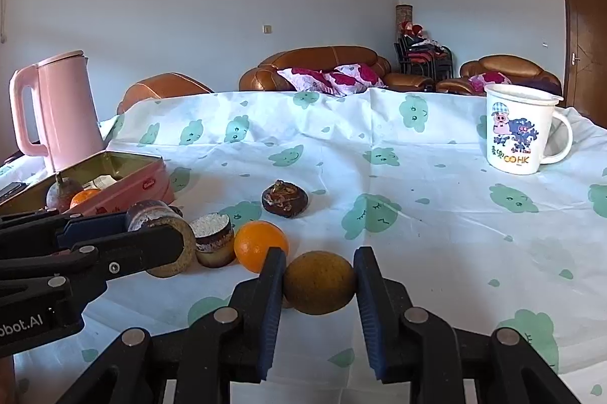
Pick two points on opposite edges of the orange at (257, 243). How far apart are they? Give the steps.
Actual span ~ 3.4 cm
Opposite edges: (237, 256), (281, 230)
Span in pixels = sqrt((281 - 237)**2 + (256 - 230)**2) = 51 px
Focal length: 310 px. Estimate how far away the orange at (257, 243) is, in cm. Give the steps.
Distance from the camera = focal length * actual span / span in pixels = 310 * 3.4 / 51 = 20.7 cm
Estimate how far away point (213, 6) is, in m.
2.42
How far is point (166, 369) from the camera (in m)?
0.06
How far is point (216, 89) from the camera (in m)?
2.69
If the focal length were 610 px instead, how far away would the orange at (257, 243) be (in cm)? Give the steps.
Distance from the camera = focal length * actual span / span in pixels = 610 * 3.4 / 51 = 40.7 cm
